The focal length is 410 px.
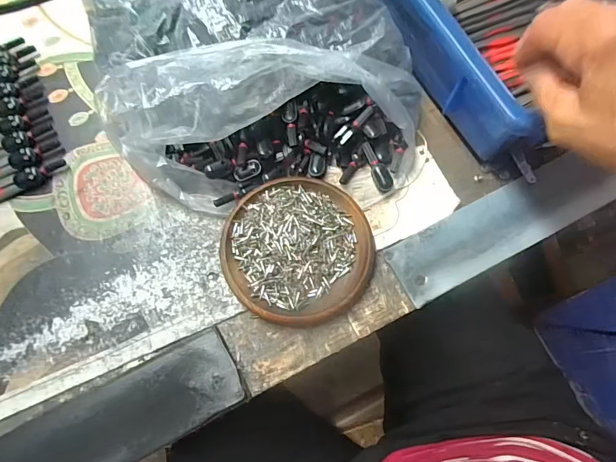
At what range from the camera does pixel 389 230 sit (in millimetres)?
329

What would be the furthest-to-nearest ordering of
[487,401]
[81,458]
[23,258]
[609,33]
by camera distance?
[487,401]
[23,258]
[81,458]
[609,33]

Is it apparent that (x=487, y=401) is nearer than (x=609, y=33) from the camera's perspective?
No

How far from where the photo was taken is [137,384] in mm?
282

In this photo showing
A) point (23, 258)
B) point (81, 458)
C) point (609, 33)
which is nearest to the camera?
point (609, 33)

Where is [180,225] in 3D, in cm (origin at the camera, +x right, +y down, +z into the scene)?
(-10.6, -0.4, 33.4)

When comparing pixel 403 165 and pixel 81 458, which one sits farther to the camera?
pixel 403 165

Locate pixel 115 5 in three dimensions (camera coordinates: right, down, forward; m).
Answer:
(-0.165, -0.192, 0.354)

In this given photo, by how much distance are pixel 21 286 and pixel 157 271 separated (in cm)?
10.8

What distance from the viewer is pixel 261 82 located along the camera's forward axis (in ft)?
1.029

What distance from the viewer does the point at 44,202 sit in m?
0.339

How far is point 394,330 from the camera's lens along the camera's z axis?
1.426ft

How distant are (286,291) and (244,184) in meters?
0.097

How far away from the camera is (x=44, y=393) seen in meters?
0.287

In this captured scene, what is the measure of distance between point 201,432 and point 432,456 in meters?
0.202

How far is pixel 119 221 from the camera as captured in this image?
336 millimetres

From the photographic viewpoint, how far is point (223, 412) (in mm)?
277

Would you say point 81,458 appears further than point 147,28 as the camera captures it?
No

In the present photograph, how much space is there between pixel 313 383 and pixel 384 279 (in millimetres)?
640

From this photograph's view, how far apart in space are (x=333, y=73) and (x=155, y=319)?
0.230 m

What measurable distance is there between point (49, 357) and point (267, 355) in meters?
0.165

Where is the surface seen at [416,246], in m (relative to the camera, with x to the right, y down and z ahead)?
(0.086, 0.012, 0.323)

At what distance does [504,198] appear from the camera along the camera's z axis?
13.28 inches
